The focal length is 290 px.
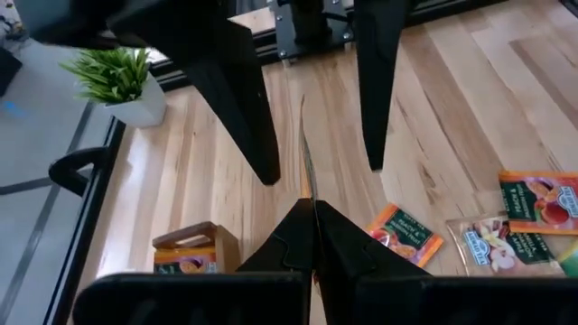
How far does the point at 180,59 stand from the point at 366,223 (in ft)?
0.905

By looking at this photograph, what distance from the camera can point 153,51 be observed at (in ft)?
1.978

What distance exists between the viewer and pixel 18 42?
304.3cm

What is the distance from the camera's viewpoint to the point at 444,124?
36.7 cm

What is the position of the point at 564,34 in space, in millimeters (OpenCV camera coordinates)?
(369, -176, 393)

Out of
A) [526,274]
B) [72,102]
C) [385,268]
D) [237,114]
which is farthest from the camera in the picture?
[72,102]

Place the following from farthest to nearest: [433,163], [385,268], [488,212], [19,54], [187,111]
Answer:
[19,54], [187,111], [433,163], [488,212], [385,268]

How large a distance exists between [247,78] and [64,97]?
9.574ft

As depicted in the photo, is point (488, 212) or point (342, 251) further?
point (488, 212)

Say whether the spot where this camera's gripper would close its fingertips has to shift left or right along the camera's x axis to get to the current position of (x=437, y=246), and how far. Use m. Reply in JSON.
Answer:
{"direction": "right", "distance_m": 0.138}

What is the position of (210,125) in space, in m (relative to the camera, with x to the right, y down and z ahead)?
(-0.131, -0.065, 0.476)

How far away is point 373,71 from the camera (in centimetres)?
9.2

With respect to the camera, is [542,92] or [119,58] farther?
[119,58]

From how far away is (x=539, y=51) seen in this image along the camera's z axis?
38.8 cm

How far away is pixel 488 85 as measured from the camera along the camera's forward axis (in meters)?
0.381

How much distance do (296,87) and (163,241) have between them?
0.300 m

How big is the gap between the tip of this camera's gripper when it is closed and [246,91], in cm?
5.6

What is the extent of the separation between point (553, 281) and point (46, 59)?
12.513 feet

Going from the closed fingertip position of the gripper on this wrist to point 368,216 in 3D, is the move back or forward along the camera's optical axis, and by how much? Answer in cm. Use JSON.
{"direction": "forward", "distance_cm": 22.2}

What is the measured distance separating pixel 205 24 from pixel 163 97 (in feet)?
1.518

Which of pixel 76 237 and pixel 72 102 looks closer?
pixel 76 237

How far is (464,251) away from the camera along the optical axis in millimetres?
284

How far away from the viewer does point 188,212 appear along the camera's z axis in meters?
0.397

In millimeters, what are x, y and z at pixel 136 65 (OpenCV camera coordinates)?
(-235, -152, 443)

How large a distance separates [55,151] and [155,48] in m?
2.476

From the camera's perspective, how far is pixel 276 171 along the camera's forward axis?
12.2 cm

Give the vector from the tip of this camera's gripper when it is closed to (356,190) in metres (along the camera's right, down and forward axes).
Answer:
(0.068, 0.011, 0.242)
